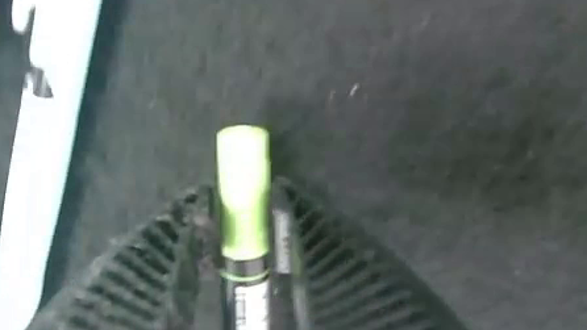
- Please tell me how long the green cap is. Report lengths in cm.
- 2.8 cm
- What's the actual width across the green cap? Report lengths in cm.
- 1.0 cm
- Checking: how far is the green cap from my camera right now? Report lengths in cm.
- 12.1 cm
